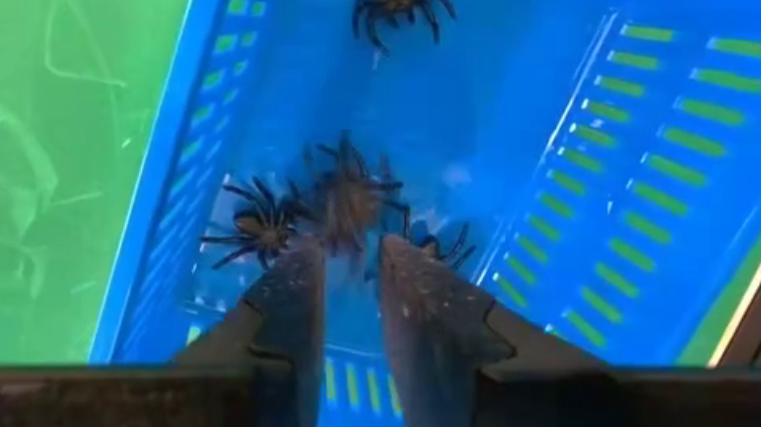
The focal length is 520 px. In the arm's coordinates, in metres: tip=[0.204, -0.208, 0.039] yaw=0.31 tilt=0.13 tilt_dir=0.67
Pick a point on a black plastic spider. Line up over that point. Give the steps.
Black plastic spider: at (346, 194)
Going straight down, the gripper lands at: (324, 194)
Error right in the picture: about 0.005 m
Error up in the picture: about 0.000 m
Picture right, in the arm's axes = (cos(yaw), sin(yaw)) = (cos(0.31), sin(0.31)) = (0.952, 0.305)
Picture up, in the arm's axes = (-sin(yaw), cos(yaw)) = (-0.305, 0.952)
Move = error right * picture right + error up * picture up = 0.005 * (0.952, 0.305) + 0.000 * (-0.305, 0.952) = (0.005, 0.002) m
Goal = tip + move = (0.204, -0.208) + (0.005, 0.002) = (0.209, -0.206) m
Length of the move = sqrt(0.005^2 + 0.002^2) = 0.005 m
Lined up before the move (within 0.02 m)? 0.005 < 0.02, so yes
